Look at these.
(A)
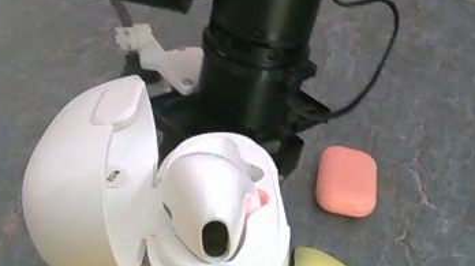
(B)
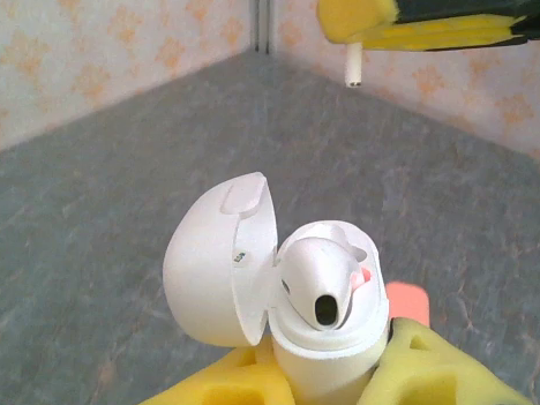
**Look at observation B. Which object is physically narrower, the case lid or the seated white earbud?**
seated white earbud

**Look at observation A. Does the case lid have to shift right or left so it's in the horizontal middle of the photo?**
right

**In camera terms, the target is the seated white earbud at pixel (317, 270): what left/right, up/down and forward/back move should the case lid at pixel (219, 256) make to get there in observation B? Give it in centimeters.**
1.5 right, 0.2 down, 0.2 forward

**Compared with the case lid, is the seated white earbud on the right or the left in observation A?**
right

